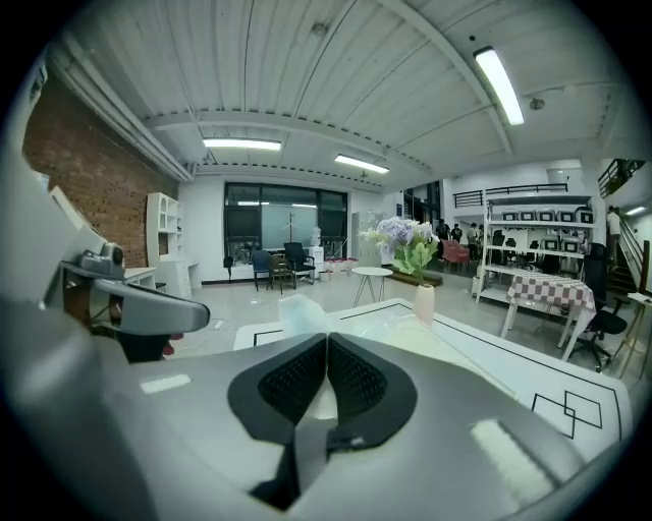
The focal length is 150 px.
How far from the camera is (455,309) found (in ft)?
6.004

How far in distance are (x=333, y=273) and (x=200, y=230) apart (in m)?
3.363

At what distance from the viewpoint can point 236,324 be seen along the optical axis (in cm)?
165.6

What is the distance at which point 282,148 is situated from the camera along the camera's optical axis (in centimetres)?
249.4

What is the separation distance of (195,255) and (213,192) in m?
1.552

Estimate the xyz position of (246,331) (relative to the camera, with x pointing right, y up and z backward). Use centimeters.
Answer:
(-21.6, -19.2, -35.3)

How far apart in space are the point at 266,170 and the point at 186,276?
2.901 meters

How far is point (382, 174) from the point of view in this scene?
342.9 centimetres

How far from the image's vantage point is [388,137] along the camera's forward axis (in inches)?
82.48

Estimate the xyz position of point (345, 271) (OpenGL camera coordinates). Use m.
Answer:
(0.446, -0.331, -3.878)

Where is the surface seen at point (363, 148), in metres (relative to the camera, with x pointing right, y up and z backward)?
(0.585, 1.858, -2.227)

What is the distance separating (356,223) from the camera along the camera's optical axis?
13.630 ft

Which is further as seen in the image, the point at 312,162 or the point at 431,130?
the point at 312,162

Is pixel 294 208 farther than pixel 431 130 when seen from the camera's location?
Yes

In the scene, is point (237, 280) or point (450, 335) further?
point (237, 280)

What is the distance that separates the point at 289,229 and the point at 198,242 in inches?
87.19

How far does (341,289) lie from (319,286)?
1.624ft

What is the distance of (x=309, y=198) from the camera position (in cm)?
409.4

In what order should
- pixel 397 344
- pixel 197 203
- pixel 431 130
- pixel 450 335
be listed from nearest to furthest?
pixel 397 344, pixel 450 335, pixel 431 130, pixel 197 203

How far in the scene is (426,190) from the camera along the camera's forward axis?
4075 mm

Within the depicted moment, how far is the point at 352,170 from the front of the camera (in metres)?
3.507

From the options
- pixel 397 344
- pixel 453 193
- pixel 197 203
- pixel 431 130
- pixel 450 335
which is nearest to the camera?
pixel 397 344

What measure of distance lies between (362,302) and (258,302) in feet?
5.534
